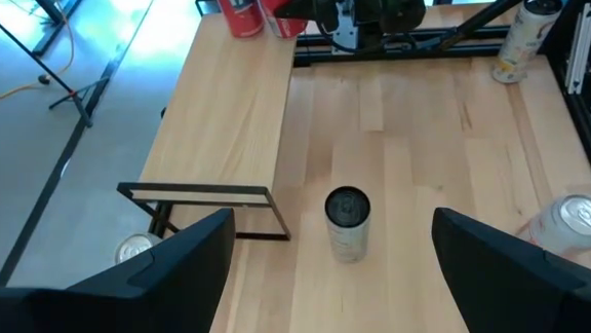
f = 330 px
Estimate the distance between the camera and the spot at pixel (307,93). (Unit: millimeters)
About 704 millimetres.
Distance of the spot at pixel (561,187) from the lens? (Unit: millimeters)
About 520 millimetres.
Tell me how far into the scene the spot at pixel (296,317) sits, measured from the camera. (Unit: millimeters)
About 486 millimetres.
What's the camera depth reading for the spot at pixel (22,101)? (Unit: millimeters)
About 2188 millimetres.
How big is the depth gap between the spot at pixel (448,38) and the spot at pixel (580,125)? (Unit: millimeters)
About 90 millimetres.
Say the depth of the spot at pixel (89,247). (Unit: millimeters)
About 1548 millimetres.
